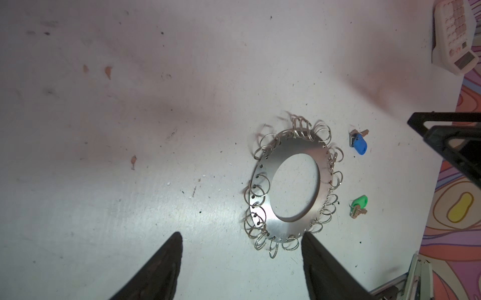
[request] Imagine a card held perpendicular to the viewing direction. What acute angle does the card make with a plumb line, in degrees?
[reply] 61°
